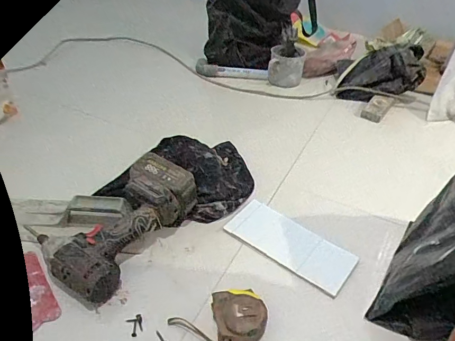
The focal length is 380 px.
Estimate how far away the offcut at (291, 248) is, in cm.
65.4
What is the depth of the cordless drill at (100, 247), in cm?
62.4
